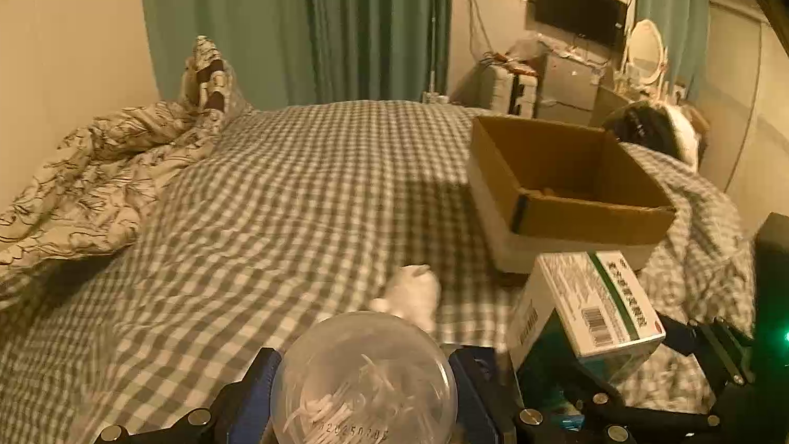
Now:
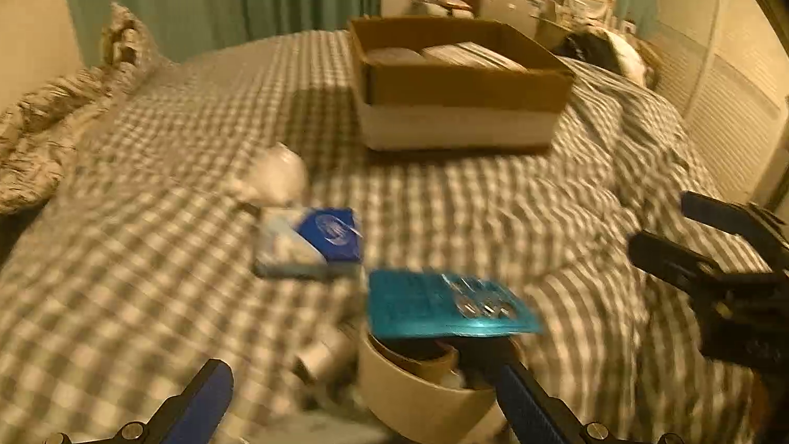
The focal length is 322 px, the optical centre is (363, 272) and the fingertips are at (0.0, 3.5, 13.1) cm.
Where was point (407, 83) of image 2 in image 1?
[552, 217]
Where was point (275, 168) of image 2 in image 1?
[417, 292]
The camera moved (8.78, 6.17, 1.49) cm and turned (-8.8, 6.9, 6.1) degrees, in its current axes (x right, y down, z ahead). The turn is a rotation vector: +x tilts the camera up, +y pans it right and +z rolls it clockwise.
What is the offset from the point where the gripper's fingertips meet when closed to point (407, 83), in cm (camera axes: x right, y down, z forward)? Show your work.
Same point in image 1: (552, 217)
Lens distortion: too large to triangulate
Estimated depth ≈ 23.2 cm
Right of the camera ≈ 3.6 cm
Down from the camera ≈ -15.6 cm
Offset = (right, down, depth) − fingertips = (3.6, -15.6, 23.2) − (0.0, 3.5, 13.1) = (3.6, -19.1, 10.1) cm
Between the fingers? no
